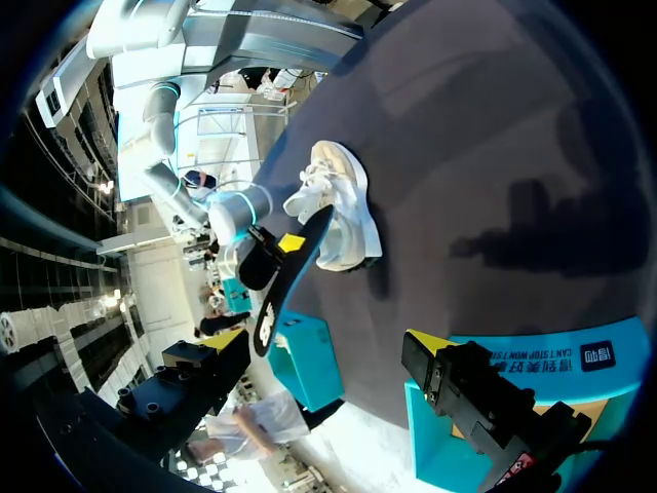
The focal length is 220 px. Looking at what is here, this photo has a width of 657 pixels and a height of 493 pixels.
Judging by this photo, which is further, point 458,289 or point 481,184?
point 458,289

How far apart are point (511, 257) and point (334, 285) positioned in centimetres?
43.6

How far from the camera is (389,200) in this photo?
0.38 metres

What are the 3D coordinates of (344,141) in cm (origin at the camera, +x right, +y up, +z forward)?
(4.0, 24.6, 44.0)

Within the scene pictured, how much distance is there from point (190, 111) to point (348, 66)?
3442 mm

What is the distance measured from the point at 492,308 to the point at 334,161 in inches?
15.12

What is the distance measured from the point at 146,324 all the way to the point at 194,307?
1997 millimetres

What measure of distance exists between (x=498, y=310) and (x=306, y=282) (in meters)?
0.57

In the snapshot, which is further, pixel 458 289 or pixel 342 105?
pixel 342 105

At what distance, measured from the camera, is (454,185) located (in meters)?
0.27

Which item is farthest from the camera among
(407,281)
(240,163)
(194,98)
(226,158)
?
(226,158)

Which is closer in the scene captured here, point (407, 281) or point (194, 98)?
point (407, 281)

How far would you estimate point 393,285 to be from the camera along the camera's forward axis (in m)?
0.41

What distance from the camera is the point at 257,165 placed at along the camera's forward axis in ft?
9.08

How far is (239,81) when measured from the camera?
6.853 feet

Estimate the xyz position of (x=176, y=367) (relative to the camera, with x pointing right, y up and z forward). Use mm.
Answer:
(-58, -45, 60)

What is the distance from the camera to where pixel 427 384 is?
8.0 cm

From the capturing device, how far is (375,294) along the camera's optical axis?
455 millimetres

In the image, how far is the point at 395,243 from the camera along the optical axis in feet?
1.27

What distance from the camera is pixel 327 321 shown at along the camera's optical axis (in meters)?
0.64

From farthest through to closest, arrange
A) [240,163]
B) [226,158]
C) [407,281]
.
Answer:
[226,158], [240,163], [407,281]

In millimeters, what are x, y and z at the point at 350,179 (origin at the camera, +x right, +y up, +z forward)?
(46, 138, 399)

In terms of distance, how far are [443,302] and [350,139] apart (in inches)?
14.74
